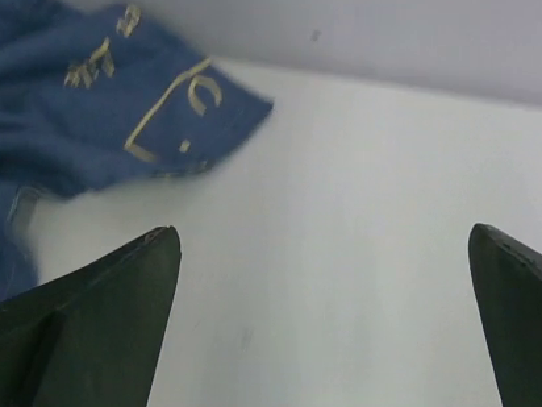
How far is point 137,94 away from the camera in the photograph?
0.458m

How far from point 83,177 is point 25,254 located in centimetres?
7.0

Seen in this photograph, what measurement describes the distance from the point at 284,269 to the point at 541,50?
0.972 feet

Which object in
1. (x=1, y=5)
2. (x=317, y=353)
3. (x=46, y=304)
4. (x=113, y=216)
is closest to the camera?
(x=46, y=304)

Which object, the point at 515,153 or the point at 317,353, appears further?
the point at 515,153

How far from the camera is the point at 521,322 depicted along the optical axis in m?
0.106

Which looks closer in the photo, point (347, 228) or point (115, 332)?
point (115, 332)

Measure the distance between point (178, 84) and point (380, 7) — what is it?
188 millimetres

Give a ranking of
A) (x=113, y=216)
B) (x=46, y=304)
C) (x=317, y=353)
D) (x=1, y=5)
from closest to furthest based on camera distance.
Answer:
(x=46, y=304), (x=317, y=353), (x=113, y=216), (x=1, y=5)

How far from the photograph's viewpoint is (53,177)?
0.403 meters

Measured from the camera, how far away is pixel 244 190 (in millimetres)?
429

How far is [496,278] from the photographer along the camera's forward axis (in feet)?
0.400

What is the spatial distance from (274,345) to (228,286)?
0.181ft

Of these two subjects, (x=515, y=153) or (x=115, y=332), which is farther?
(x=515, y=153)

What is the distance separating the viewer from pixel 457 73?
1.538ft

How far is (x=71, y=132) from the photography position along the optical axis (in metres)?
0.432

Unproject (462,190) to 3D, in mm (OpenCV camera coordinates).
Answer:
(169, -11, 440)

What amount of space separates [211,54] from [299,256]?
0.720ft

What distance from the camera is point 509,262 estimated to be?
4.42 inches

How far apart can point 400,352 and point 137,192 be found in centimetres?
23.8

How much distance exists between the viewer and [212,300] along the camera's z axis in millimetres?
386

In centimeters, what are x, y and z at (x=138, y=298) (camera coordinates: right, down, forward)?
(-3.0, 2.2, 12.3)

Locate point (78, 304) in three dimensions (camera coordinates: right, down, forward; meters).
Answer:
(-0.034, 0.018, 0.096)
